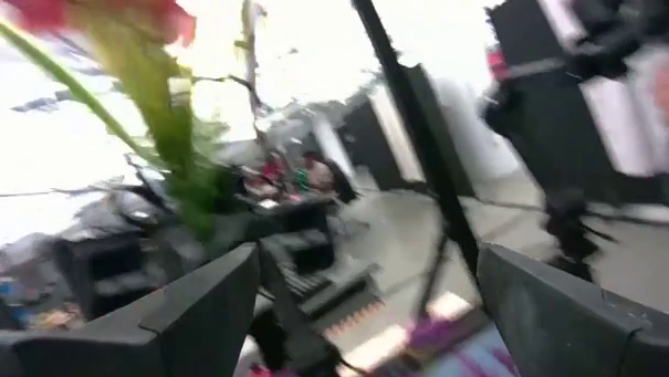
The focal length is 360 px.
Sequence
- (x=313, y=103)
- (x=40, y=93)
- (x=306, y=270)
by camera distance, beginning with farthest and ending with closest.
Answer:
(x=313, y=103) → (x=40, y=93) → (x=306, y=270)

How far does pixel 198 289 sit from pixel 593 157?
115.13 inches

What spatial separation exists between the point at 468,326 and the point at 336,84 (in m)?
4.49

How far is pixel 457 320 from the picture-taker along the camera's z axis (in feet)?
2.41

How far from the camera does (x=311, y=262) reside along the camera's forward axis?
11.12 inches

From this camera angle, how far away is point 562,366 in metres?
0.07

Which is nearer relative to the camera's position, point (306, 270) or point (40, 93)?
point (306, 270)

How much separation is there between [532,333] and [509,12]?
3091 millimetres

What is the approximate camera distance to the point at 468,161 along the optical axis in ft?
13.81

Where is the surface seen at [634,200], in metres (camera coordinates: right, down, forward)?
(1.906, 0.077, 2.232)

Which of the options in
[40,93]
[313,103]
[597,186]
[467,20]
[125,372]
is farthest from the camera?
[313,103]

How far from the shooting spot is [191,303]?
68 millimetres

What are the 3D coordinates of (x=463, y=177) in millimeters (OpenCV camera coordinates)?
(1496, -127, 4124)

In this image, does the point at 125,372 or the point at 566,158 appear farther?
the point at 566,158

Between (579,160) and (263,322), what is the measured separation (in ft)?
8.36

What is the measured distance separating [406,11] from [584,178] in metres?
2.63

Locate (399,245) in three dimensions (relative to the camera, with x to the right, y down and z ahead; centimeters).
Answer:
(67.5, 59.6, 369.3)

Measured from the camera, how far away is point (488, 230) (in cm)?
311.6

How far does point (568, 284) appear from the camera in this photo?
0.08m

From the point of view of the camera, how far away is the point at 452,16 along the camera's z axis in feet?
12.67

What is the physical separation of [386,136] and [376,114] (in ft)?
1.07

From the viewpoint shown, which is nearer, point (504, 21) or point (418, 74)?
point (504, 21)

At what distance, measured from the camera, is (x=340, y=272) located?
1.17 m
